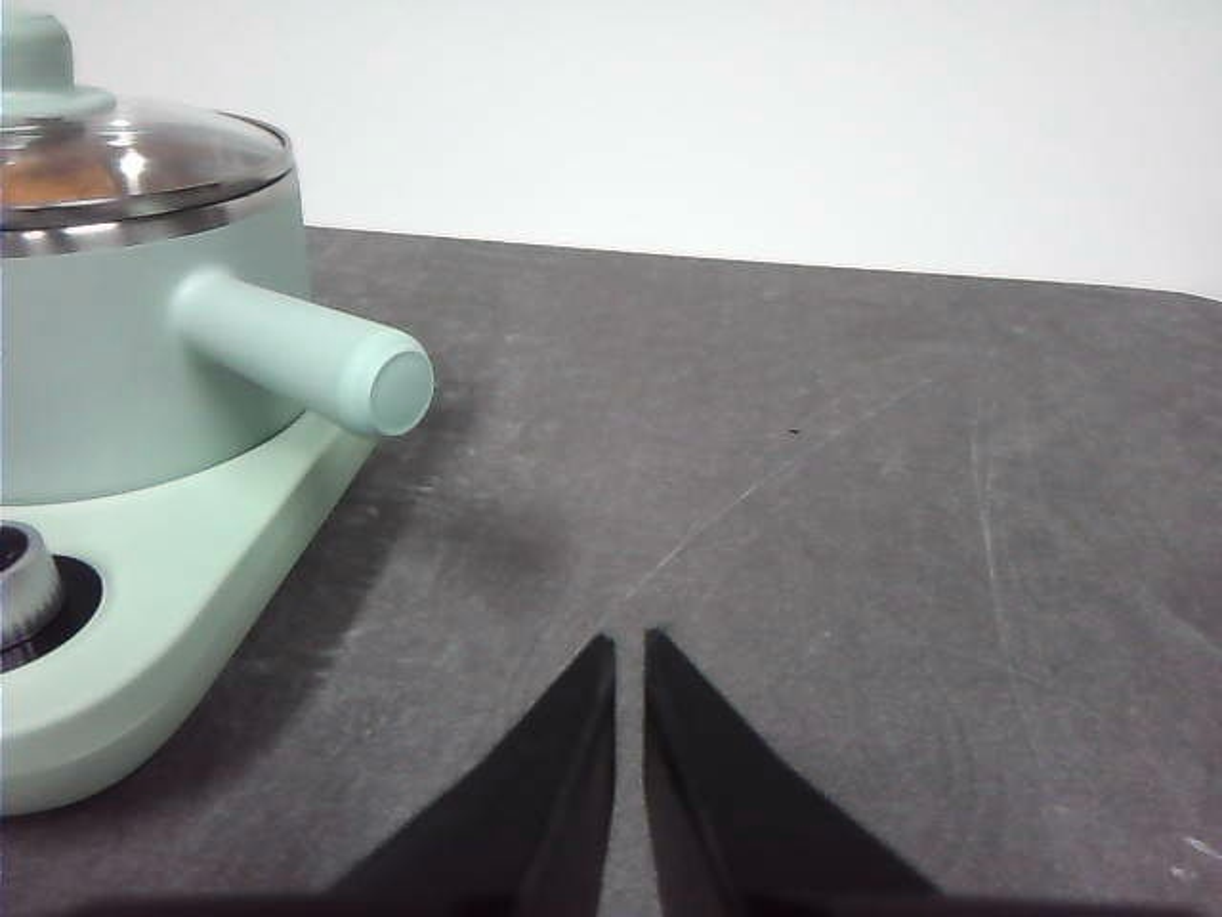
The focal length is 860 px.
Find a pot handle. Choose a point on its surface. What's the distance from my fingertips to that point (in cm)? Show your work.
Where the fingertips would meet: pixel (632, 662), depth ~ 12.3 cm
Pot handle: pixel (354, 371), depth ~ 23.1 cm
Ahead = object depth - fingertip depth = 23.1 - 12.3 = 10.8 cm
Right of the fingertips ~ -7.4 cm
Down from the fingertips ~ -5.2 cm
Straight-line distance = sqrt(ahead**2 + right**2 + down**2) = sqrt(10.8**2 + (-7.4)**2 + (-5.2)**2) = 14.1 cm
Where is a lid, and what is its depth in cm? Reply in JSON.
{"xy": [86, 153], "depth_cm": 25.8}
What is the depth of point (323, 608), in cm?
32.2
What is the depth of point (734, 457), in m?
0.44
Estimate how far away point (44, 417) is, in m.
0.26
